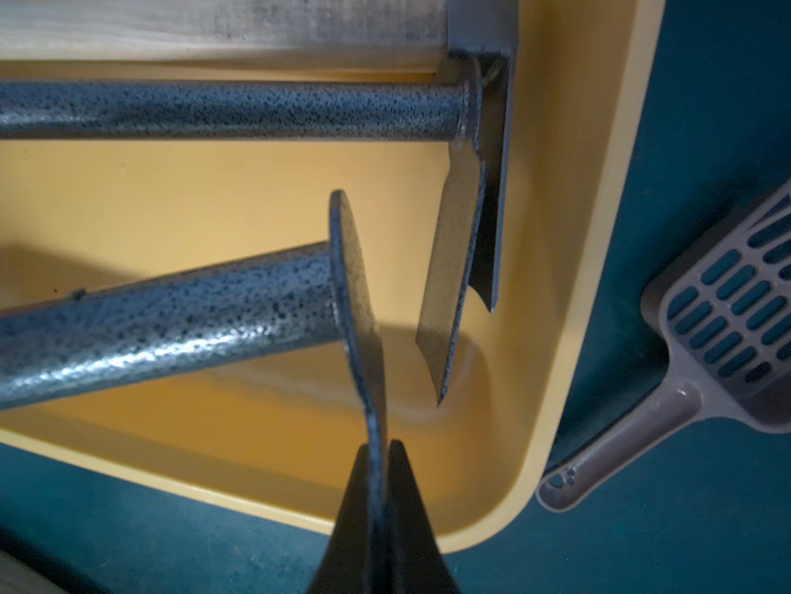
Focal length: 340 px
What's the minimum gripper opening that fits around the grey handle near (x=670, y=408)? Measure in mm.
21 millimeters.

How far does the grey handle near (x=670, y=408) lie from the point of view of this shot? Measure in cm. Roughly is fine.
16 centimeters.

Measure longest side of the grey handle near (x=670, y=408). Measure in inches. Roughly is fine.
4 inches.

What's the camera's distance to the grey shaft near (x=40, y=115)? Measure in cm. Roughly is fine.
12 centimeters.

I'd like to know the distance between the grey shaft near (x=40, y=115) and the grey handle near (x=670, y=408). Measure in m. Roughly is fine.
0.29 meters.

